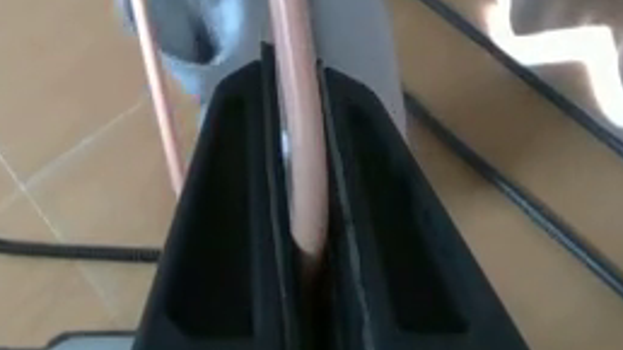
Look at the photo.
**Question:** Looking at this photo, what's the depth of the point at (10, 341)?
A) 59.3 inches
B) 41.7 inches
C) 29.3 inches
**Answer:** B

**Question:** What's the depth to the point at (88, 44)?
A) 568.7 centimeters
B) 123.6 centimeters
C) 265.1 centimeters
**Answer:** B

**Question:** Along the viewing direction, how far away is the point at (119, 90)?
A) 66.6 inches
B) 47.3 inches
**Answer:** B

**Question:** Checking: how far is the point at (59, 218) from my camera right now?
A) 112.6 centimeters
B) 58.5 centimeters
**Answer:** A

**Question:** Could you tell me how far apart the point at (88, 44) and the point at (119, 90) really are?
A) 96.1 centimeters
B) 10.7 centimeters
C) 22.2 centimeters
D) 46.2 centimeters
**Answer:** B

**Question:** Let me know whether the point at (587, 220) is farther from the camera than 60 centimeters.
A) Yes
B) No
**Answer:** A

